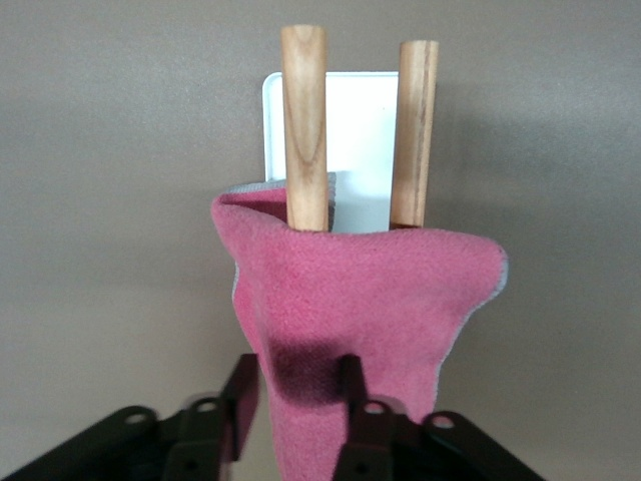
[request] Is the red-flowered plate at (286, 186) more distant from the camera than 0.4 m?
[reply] Not in the image
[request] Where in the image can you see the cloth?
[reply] (371, 301)
